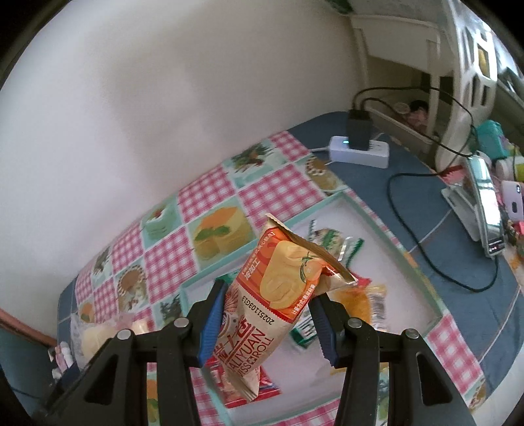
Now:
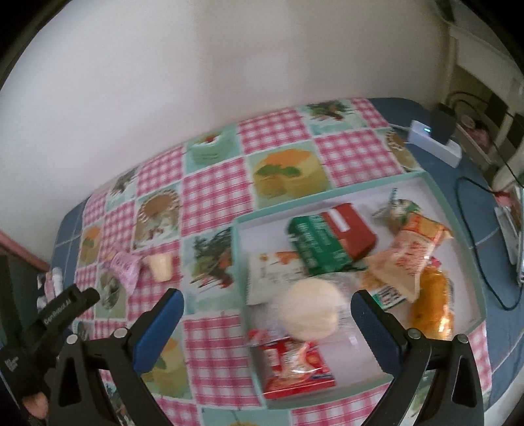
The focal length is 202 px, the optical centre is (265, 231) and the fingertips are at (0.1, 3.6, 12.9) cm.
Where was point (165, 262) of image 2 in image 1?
[144, 326]
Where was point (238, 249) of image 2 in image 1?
[187, 308]
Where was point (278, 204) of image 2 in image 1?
[214, 263]
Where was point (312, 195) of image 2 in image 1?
[240, 248]
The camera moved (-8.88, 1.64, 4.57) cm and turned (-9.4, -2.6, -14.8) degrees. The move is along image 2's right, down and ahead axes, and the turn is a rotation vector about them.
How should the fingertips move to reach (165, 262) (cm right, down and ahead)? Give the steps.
Same point in image 1: (144, 326)
Lens distortion: too large to triangulate
Depth ≈ 25.1 cm
Right of the camera ≈ -13.7 cm
Down from the camera ≈ 4.4 cm
Offset = (right, down, depth) - fingertips = (-13.7, 4.4, 25.1) - (0.1, 3.6, 12.9) = (-13.8, 0.8, 12.2) cm
If I closed now, would that point be between the fingertips? no
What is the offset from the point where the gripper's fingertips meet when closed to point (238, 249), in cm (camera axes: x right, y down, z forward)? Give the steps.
Same point in image 1: (187, 308)
Lens distortion: too large to triangulate
Depth ≈ 23.6 cm
Right of the camera = (x - centre x) * depth / focal length = (238 - 265) * 23.6 / 202 = -3.2 cm
Down from the camera = (y - centre y) * depth / focal length = (249 - 231) * 23.6 / 202 = 2.1 cm
Offset = (right, down, depth) - fingertips = (-3.2, 2.1, 23.6) - (0.1, 3.6, 12.9) = (-3.3, -1.5, 10.7) cm
If I closed now, would that point be between the fingertips? no
